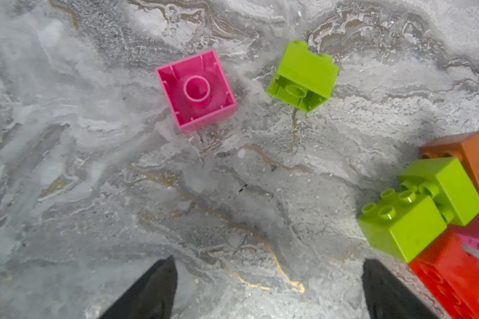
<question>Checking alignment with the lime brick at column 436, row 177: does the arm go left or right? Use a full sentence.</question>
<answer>The lime brick at column 436, row 177 is positioned to the gripper's right.</answer>
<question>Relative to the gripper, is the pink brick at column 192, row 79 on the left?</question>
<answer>Yes</answer>
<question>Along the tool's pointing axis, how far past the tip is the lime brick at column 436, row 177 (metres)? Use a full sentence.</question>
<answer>The along-axis distance from the fingertips to the lime brick at column 436, row 177 works out to 0.051 m.</answer>
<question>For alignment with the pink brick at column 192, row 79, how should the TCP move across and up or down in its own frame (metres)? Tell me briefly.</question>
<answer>Move the gripper 0.040 m left and 0.055 m up.</answer>
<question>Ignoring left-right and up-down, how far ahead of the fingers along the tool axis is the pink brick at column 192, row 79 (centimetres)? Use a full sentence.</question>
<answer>In the pointing direction, the distance still to close between the jaws and the pink brick at column 192, row 79 is 6.3 cm.</answer>
